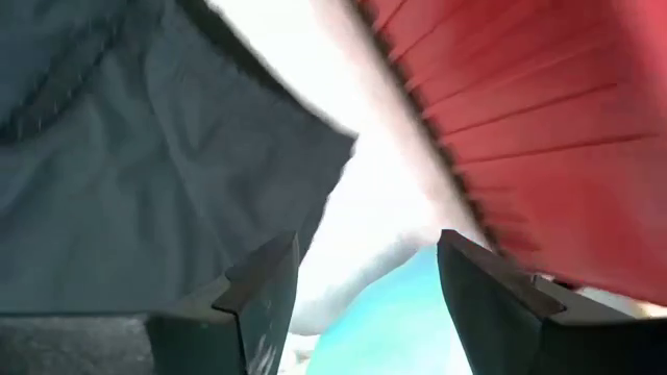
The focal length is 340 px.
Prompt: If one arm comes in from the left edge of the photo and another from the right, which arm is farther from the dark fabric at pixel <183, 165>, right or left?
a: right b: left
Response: a: right

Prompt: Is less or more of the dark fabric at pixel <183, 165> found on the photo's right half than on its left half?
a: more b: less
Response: b: less

